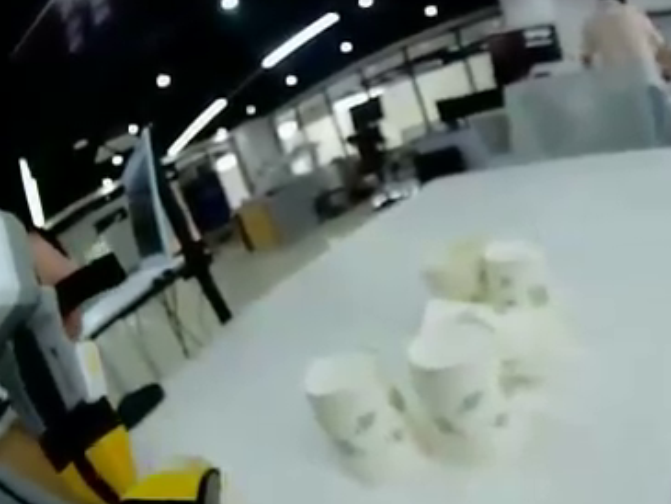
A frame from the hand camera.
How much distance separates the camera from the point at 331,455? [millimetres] Estimated at 282 mm.
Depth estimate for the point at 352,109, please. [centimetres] Maybe 490.1 cm.
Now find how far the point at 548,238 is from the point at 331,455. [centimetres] About 41.5 cm apart.
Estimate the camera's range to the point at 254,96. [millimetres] About 5892 mm.
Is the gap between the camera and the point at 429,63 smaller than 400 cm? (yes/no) No
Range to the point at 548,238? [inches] It's roughly 19.4 in from the lens.
